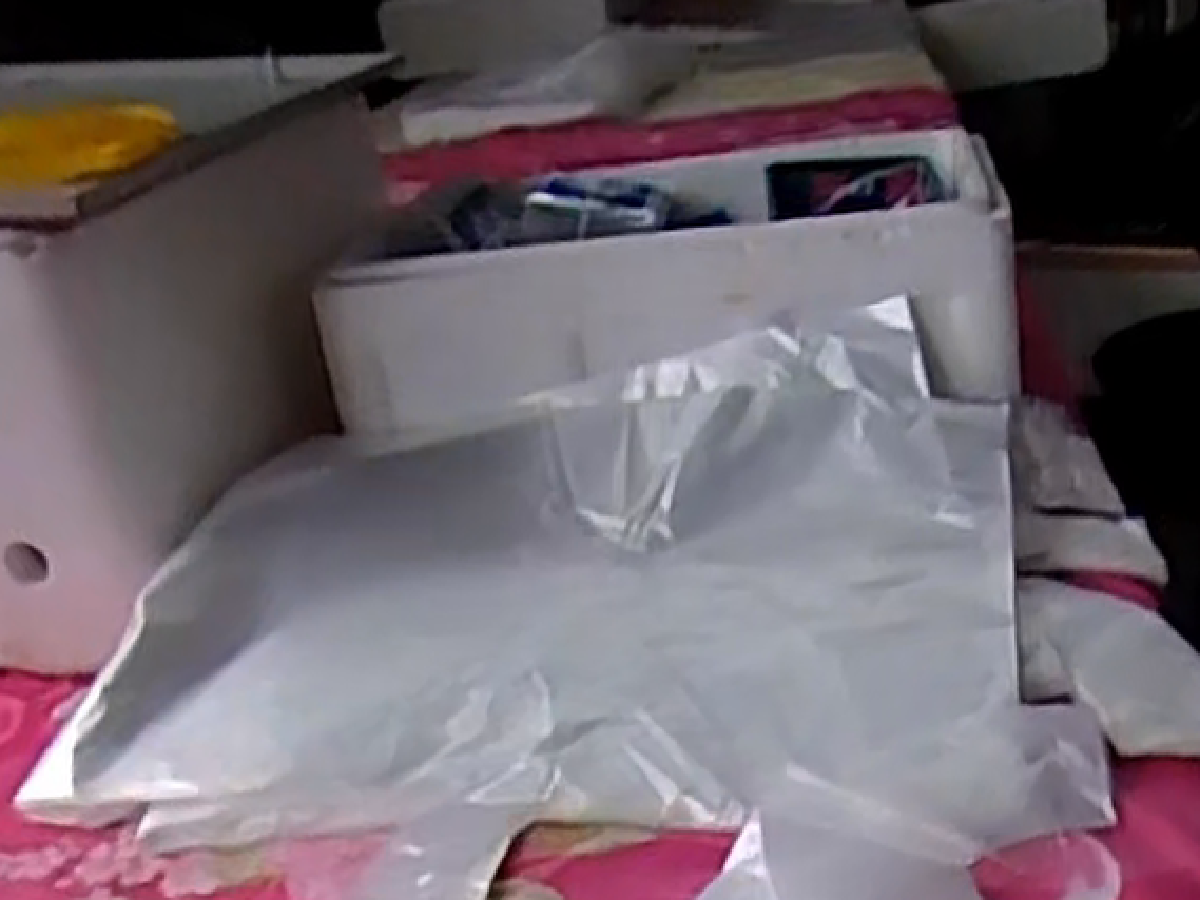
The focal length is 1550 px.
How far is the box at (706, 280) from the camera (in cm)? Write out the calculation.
Edge pixels: (313, 303), (1013, 261)
Physical span ≈ 44.2 cm
Span in the image = sqrt((1013 - 313)^2 + (303 - 261)^2) = 701 px
Distance = focal length * physical span / span in the image = 1550 * 44.2 / 701 = 97.7 cm
